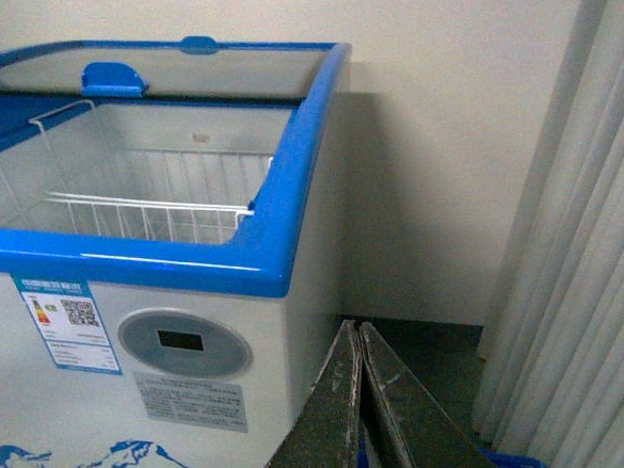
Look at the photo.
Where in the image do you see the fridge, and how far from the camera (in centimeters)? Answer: x=192, y=270, 30.6 cm
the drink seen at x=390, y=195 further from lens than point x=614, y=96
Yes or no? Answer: Not found
